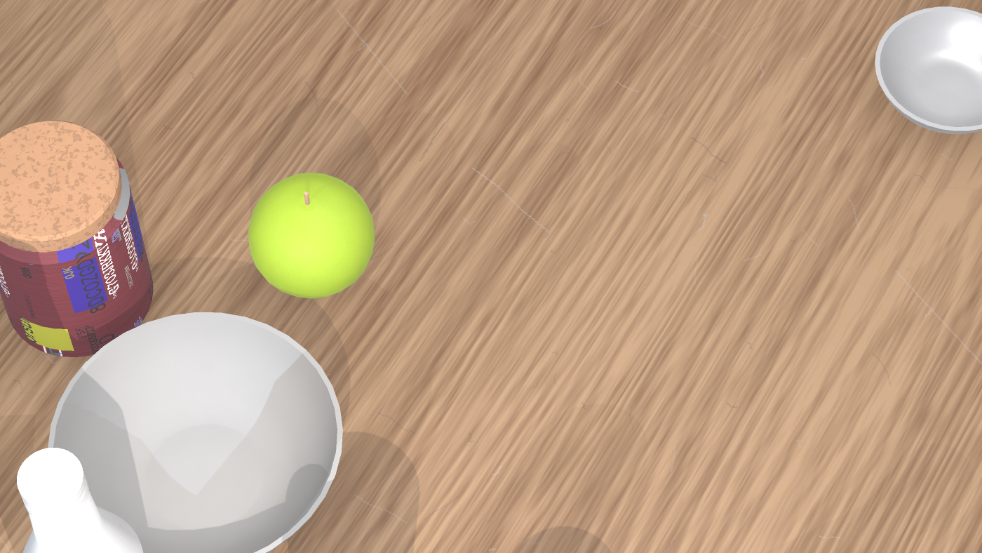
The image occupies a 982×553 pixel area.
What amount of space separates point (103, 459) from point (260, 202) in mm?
173

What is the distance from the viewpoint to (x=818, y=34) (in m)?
1.473

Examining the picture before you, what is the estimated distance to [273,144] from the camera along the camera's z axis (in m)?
1.430

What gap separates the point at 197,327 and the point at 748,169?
13.92 inches

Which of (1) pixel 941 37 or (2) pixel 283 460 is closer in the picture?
(2) pixel 283 460

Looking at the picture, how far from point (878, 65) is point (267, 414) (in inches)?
17.08

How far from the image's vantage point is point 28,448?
51.97 inches

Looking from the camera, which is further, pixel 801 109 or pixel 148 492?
pixel 801 109

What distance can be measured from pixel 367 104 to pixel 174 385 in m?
0.233

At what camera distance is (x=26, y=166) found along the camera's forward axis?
4.161ft

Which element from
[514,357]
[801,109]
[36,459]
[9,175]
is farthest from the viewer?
[801,109]

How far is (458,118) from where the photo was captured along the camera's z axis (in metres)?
1.440

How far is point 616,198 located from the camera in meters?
1.408

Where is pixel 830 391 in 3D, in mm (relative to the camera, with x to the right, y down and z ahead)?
(196, 67, 1337)

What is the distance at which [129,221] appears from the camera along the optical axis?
50.62 inches

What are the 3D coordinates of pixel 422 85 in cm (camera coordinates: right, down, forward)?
(-4.3, -12.0, 145.4)

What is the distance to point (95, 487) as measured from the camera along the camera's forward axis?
1286 millimetres
